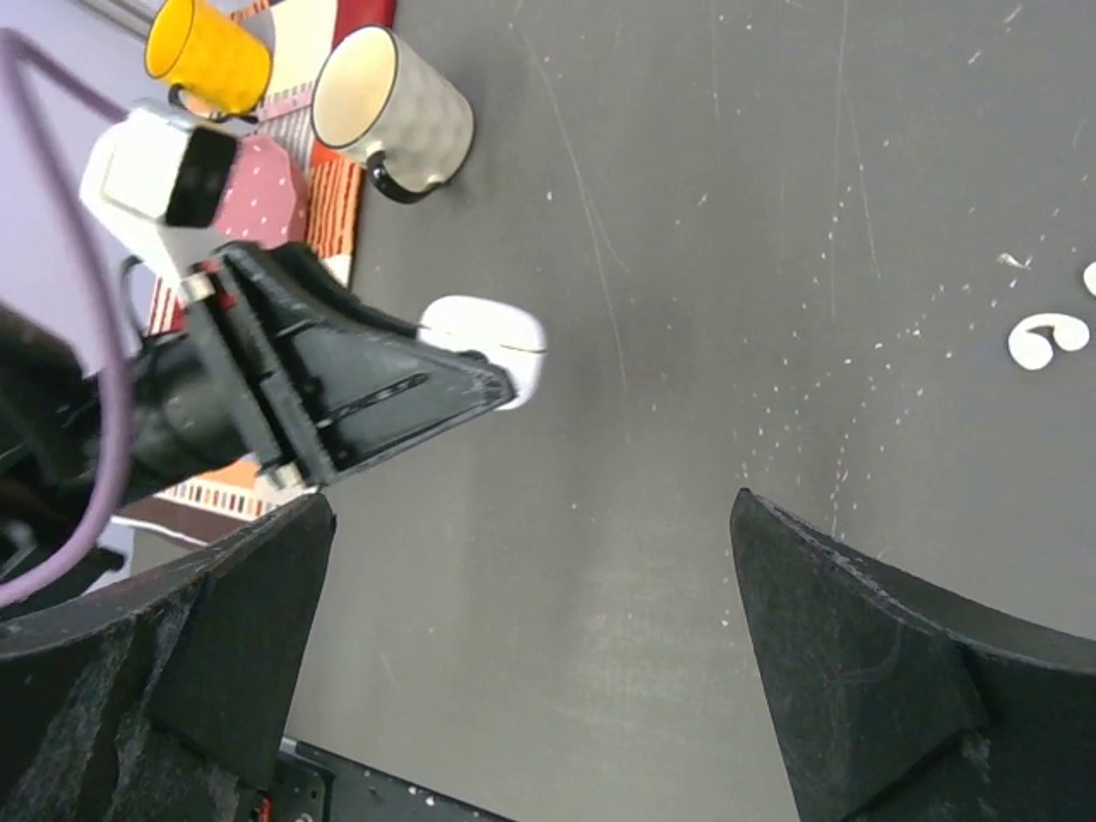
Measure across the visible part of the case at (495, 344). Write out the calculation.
True span ~ 5.4 cm
Opposite edges: (442, 297), (538, 382)
Span in the image = sqrt((538 - 442)**2 + (382 - 297)**2) = 128 px
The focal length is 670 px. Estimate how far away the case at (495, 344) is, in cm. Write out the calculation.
Depth = focal length * true span / span in the image = 670 * 5.4 / 128 = 28.3 cm
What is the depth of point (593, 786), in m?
0.379
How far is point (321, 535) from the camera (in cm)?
14.2
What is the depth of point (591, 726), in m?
0.385
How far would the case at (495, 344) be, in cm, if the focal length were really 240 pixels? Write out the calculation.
Depth = focal length * true span / span in the image = 240 * 5.4 / 128 = 10.1 cm
